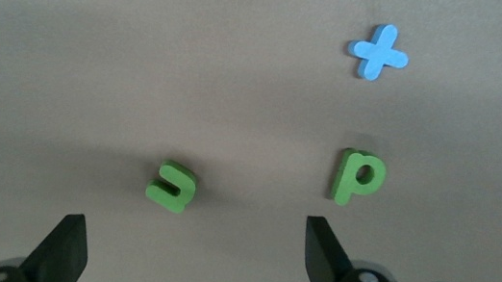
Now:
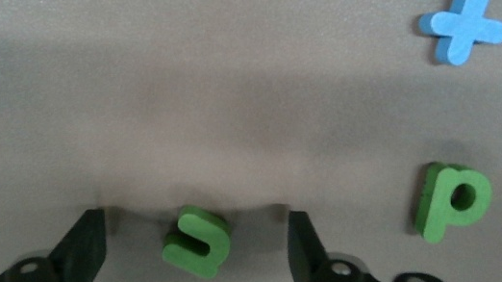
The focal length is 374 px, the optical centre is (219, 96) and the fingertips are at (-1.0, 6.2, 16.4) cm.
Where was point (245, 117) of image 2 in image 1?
[216, 101]
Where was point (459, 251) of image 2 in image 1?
[359, 214]
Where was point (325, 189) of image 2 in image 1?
[269, 158]
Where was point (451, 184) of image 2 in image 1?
[357, 164]
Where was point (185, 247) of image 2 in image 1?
[162, 189]
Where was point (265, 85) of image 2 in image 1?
[233, 79]
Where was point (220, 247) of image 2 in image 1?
[188, 191]
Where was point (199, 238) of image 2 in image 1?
[173, 183]
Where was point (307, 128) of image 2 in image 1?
[260, 113]
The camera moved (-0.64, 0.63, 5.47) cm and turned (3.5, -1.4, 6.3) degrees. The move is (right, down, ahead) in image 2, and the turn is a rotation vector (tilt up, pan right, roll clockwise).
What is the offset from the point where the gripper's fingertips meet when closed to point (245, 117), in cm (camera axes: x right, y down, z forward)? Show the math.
Same point in image 1: (216, 101)
Lens distortion: small
Without the rotation = (216, 101) rotated by (-3.5, 1.4, -6.3) degrees = (227, 124)
Disparity in x = 227 − 245 = -18 px
Pixels from centre = 227 − 219 = 8 px
Depth = (focal length × move right − pixels from centre × move ahead) ÷ disparity = (374 × (-0.64) − 8 × 5.47) ÷ (-18) = (-239.36 − 43.76) ÷ (-18) = -283.12 ÷ (-18) = 15.7 cm
Right of the camera = (x − centre x) × depth ÷ focal length = (245 − 219) × 15.7 ÷ 374 = 1.1 cm
Down from the camera = (y − centre y) × depth ÷ focal length = (117 − 96) × 15.7 ÷ 374 = 0.9 cm
From the fingertips = (right, down, depth) − fingertips = (1.1, 0.9, 15.7) − (-1.0, 6.2, 16.4) = (2.1, -5.3, -0.7) cm
If I closed now, would that point be between the fingertips? no
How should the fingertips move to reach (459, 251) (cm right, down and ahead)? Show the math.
Same point in image 1: (359, 214)
Lens distortion: small
Without the rotation = (359, 214) rotated by (-3.5, 1.4, -6.3) degrees = (386, 224)
Disparity in x = 386 − 459 = -73 px
Pixels from centre = 386 − 219 = 167 px
Depth = (focal length × move right − pixels from centre × move ahead) ÷ disparity = (374 × (-0.64) − 167 × 5.47) ÷ (-73) = (-239.36 − 913.49) ÷ (-73) = -1152.85 ÷ (-73) = 15.8 cm
Right of the camera ≈ 10.3 cm
Down from the camera ≈ 6.6 cm
From the fingertips = (right, down, depth) − fingertips = (10.3, 6.6, 15.8) − (-1.0, 6.2, 16.4) = (11.3, 0.4, -0.6) cm
If I closed now, would that point be between the fingertips? no
